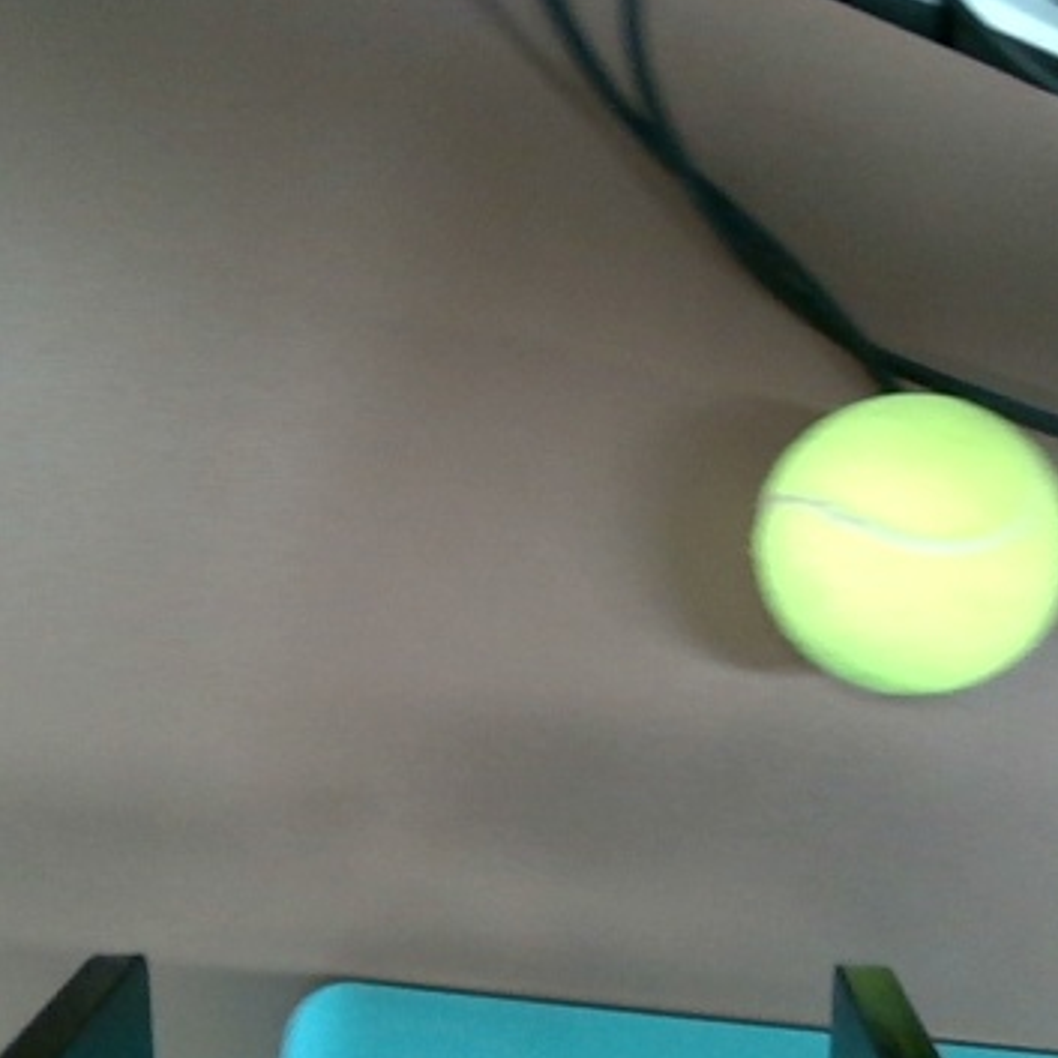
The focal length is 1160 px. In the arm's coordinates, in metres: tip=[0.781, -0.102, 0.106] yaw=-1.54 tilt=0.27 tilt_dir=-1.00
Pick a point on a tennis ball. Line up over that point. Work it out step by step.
Tennis ball: pixel (912, 546)
Spot straight below the gripper: (420, 838)
Gap right in the picture: about 0.093 m
Gap up in the picture: about 0.064 m
Picture right, in the arm's axes = (cos(yaw), sin(yaw)) = (cos(-1.54), sin(-1.54)) = (0.031, -1.000)
Picture up, in the arm's axes = (-sin(yaw), cos(yaw)) = (1.000, 0.031)
Move = gap right * picture right + gap up * picture up = 0.093 * (0.031, -1.000) + 0.064 * (1.000, 0.031) = (0.067, -0.091) m
Goal = tip + move = (0.781, -0.102) + (0.067, -0.091) = (0.848, -0.193) m
Length of the move = sqrt(0.067^2 + (-0.091)^2) = 0.113 m
Lined up already (within 0.02 m)? 0.113 >= 0.02, so no
